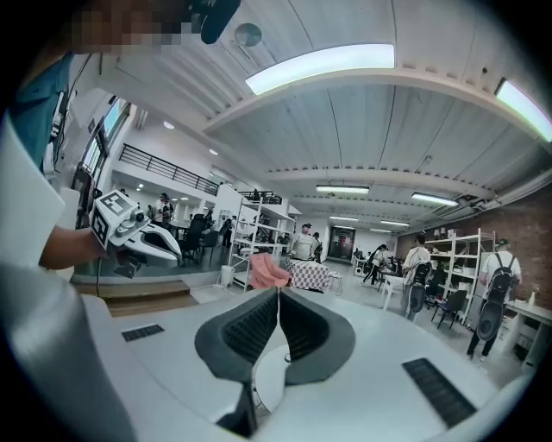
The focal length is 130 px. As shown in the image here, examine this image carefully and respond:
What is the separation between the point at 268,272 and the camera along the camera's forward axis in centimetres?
318.0

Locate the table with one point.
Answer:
[268,384]

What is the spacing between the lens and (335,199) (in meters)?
5.275

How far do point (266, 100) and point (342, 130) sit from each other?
56.30 inches

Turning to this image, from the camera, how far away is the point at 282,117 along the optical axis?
198.4 centimetres

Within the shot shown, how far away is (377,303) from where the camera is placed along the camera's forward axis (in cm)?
297.2

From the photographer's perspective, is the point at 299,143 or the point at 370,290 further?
the point at 370,290

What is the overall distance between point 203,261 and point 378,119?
5.166 meters

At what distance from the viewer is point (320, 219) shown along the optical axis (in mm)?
6987

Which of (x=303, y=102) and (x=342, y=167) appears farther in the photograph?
(x=342, y=167)

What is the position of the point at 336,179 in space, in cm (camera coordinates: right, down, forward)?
(159.5, -111.2, 329.4)

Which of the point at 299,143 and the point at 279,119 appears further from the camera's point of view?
the point at 299,143

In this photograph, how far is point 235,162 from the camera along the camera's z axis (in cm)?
347.3

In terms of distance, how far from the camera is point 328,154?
275.4 cm

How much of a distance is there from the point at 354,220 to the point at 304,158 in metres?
4.934

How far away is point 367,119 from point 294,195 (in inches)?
178.80

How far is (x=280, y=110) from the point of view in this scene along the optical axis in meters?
1.812

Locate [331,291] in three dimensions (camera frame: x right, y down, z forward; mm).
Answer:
(1788, 2403, 3874)
